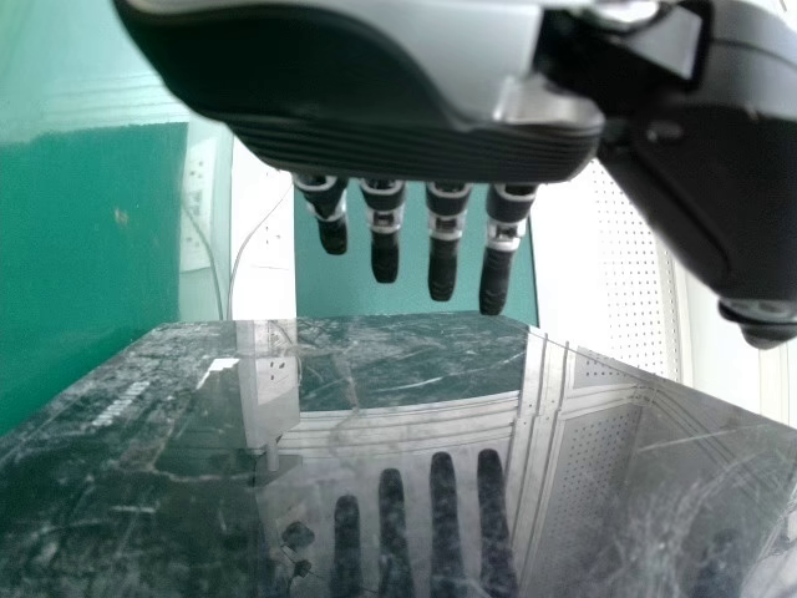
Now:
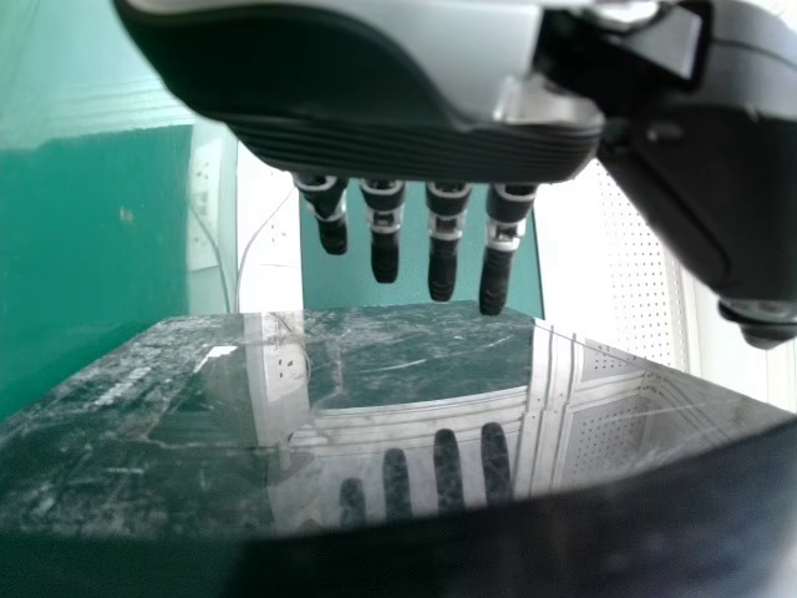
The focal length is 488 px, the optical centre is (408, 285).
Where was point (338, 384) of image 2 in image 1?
[353, 405]
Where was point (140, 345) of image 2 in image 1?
[136, 355]
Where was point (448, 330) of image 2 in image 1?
[459, 344]
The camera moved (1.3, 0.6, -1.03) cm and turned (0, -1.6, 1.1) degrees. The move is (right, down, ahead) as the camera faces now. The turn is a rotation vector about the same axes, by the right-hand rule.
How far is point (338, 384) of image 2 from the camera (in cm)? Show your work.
Same point in image 1: (353, 405)
Lens distortion: small
Corrected for the turn = (353, 405) rotated by (0, 1.6, -1.1) degrees = (369, 406)
Parallax in x = 369 − 338 = 31 px
Pixels from centre = 369 − 408 = -39 px
Depth = (focal length × move right − pixels from centre × move ahead) ÷ parallax = (488 × 1.3 − (-39) × (-1.03)) ÷ 31 = (634.4 − 40.17) ÷ 31 = 594.23 ÷ 31 = 19.2 cm
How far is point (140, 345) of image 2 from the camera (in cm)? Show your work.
Same point in image 1: (136, 355)
Lens distortion: too large to triangulate
Estimated depth ≈ 25.2 cm
